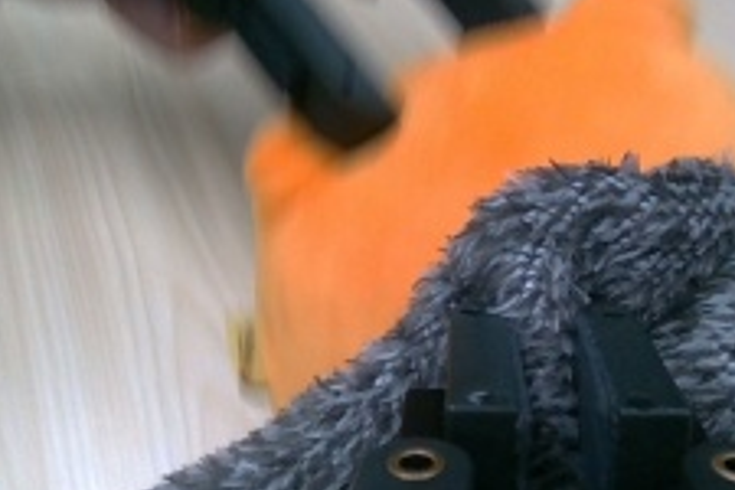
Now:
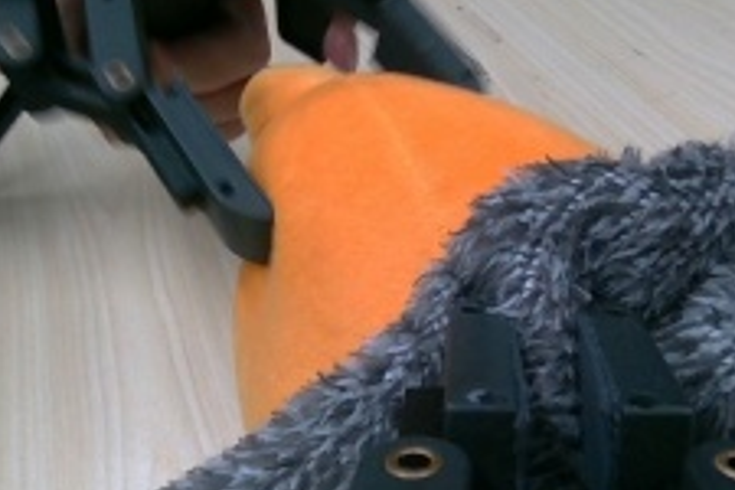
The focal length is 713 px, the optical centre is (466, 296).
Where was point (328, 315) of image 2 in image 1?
[412, 127]
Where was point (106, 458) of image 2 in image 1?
[125, 302]
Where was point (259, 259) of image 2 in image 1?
moved
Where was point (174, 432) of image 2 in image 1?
[191, 280]
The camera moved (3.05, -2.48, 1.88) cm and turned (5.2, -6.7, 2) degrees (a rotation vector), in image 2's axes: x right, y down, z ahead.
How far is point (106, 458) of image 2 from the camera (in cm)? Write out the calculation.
In image 1: (125, 302)
Lens distortion: small
Corrected for the turn = (125, 302) rotated by (-5.2, 6.7, -2) degrees = (222, 375)
Parallax in x = 222 - 106 = 116 px
Pixels from centre = 222 - 466 = -244 px
Depth = (focal length * move right - pixels from centre * move ahead) / parallax = (713 * 3.05 - (-244) * 1.88) / 116 = (2174.65 - (-458.72)) / 116 = 2633.37 / 116 = 22.7 cm
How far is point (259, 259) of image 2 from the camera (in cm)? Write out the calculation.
In image 1: it moved, so can't triangulate
Estimated depth: about 15.2 cm
